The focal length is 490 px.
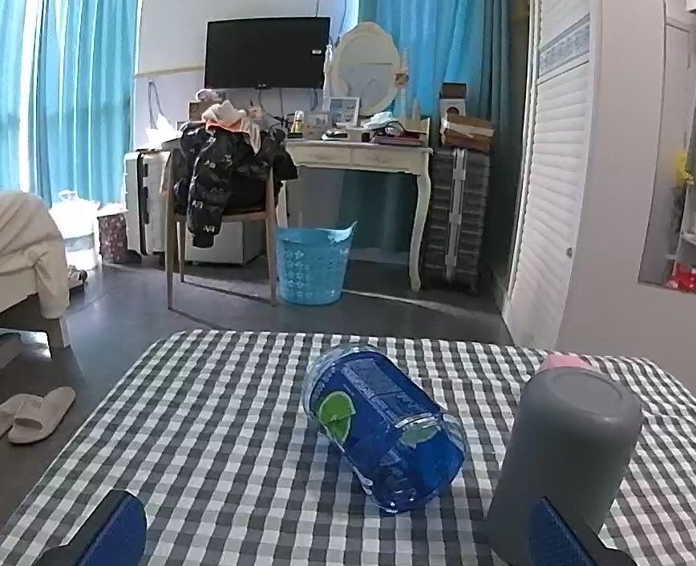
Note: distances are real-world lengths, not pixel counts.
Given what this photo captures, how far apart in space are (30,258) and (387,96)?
1987 mm

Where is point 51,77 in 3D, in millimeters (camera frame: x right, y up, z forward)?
(-2187, 1655, 3025)

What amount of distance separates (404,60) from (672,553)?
9.006 ft

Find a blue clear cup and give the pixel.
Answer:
[383,428]

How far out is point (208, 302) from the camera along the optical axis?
2.19m

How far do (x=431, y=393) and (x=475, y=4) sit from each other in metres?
2.74

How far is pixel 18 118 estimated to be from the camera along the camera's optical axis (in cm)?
295.5

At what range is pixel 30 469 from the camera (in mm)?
961

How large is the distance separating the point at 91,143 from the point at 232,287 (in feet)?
6.00

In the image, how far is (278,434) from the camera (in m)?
0.35

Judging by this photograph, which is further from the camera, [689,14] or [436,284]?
[436,284]

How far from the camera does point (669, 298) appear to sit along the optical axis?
1.21 meters

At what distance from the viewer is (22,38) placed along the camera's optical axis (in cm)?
277.0

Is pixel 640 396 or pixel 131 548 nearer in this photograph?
pixel 131 548

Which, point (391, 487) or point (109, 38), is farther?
point (109, 38)

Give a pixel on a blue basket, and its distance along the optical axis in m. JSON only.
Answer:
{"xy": [314, 263], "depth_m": 2.180}

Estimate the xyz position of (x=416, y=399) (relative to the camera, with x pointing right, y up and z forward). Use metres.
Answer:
(0.042, -0.070, 0.291)

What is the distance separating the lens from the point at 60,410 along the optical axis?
120.1 centimetres

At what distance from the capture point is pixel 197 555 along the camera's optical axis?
231 mm
